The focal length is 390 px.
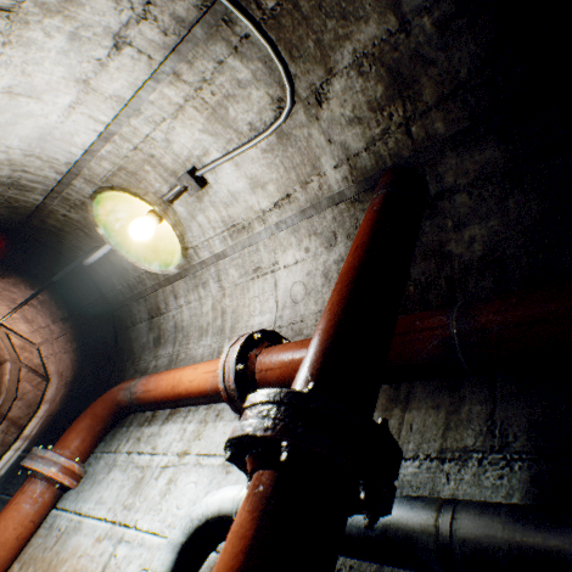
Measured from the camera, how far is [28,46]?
153cm

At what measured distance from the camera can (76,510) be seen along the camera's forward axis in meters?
2.21

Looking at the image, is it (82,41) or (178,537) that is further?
(82,41)

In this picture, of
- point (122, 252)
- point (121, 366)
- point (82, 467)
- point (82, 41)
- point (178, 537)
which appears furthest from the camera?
point (121, 366)

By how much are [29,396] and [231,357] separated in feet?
17.2

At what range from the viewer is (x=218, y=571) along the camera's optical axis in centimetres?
70

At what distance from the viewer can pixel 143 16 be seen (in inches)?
58.6

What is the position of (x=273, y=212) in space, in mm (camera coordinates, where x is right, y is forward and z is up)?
(-56, 2074, 389)

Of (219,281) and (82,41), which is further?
(219,281)

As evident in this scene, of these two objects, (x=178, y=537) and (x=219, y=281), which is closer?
(x=178, y=537)

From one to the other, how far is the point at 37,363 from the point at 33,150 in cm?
415

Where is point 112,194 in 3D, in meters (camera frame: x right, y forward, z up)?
(-0.77, 1.85, 0.41)

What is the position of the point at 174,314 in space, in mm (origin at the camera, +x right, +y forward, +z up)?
(-762, 2828, -199)

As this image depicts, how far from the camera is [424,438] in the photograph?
111 cm

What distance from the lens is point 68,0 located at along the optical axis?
1381 millimetres

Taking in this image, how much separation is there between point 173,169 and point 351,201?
1.06m

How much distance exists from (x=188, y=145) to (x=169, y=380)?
1.23 m

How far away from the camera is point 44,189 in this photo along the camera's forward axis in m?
2.57

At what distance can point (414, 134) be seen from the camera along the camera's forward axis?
151 centimetres

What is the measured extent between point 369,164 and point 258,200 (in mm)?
668

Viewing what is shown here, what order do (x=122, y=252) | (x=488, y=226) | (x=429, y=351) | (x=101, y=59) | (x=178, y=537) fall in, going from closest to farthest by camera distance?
1. (x=429, y=351)
2. (x=178, y=537)
3. (x=488, y=226)
4. (x=101, y=59)
5. (x=122, y=252)

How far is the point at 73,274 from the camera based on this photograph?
138 inches

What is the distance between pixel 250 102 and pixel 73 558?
2.22 metres
